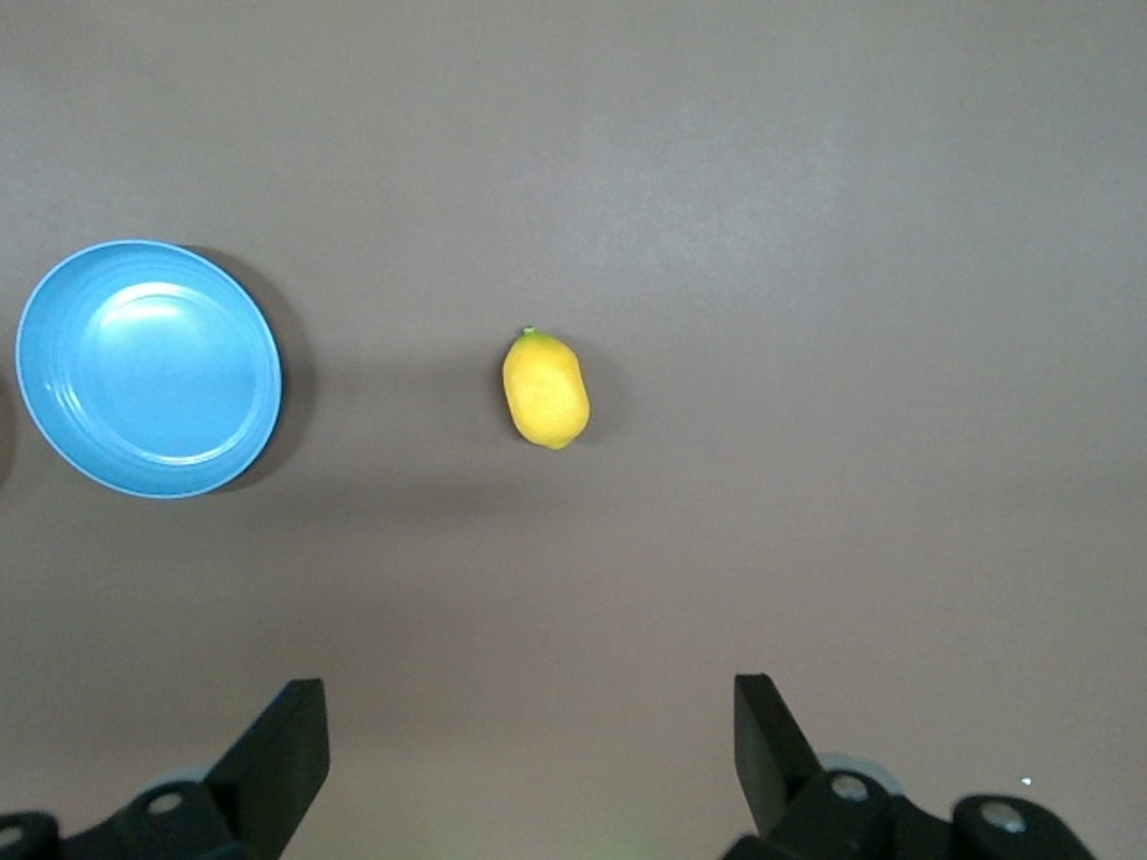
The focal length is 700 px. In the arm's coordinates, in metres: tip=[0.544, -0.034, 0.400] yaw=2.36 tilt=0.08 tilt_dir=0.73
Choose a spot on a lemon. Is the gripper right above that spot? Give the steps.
Lemon: pixel (547, 398)
Going straight down, the gripper lands at: (560, 420)
Offset right in the picture ≈ -0.009 m
Offset up in the picture ≈ 0.016 m
Picture right, in the arm's axes = (cos(yaw), sin(yaw)) = (cos(2.36), sin(2.36)) = (-0.710, 0.704)
Picture up, in the arm's axes = (-sin(yaw), cos(yaw)) = (-0.704, -0.710)
Move = offset right * picture right + offset up * picture up = -0.009 * (-0.710, 0.704) + 0.016 * (-0.704, -0.710) = (-0.005, -0.018) m
Goal = tip + move = (0.544, -0.034) + (-0.005, -0.018) = (0.539, -0.052) m
Distance to move = sqrt((-0.005)^2 + (-0.018)^2) = 0.019 m
Lined up (within 0.02 m)? 0.019 < 0.02, so yes
